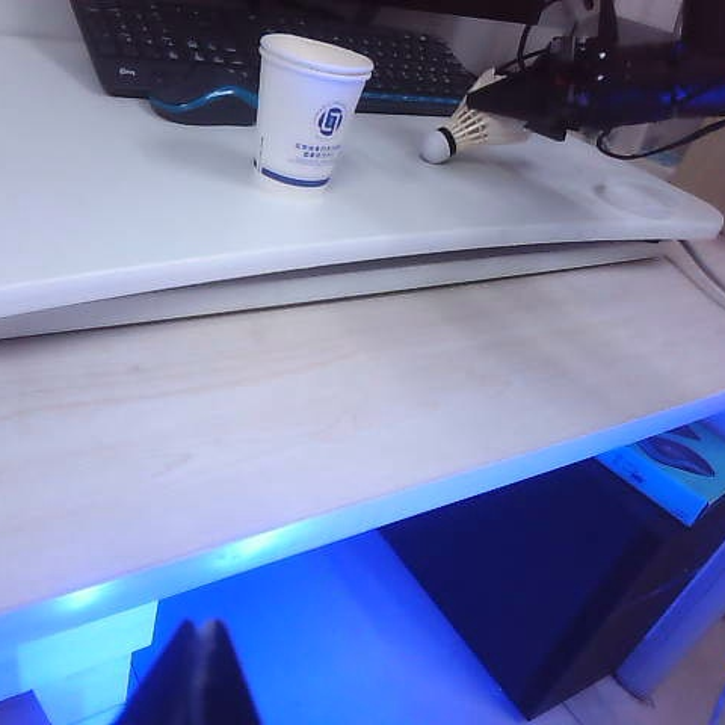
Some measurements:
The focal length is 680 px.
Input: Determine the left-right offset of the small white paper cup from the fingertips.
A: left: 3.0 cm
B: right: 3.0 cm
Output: B: right: 3.0 cm
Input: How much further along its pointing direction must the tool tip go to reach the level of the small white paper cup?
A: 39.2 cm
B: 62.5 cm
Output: A: 39.2 cm
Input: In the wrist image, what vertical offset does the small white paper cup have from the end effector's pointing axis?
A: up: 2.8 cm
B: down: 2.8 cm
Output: A: up: 2.8 cm
